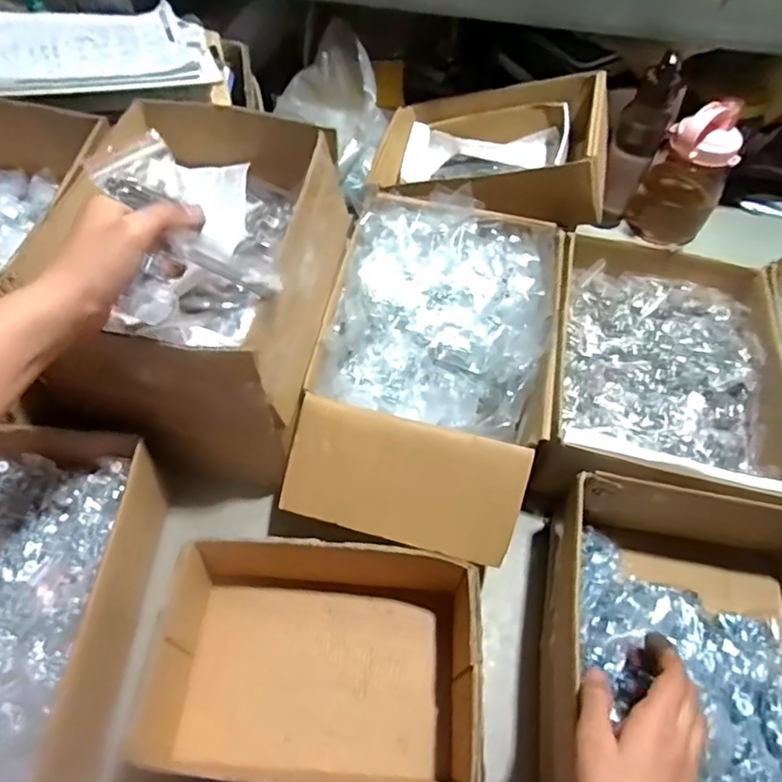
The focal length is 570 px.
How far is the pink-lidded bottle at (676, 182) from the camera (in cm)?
83.4
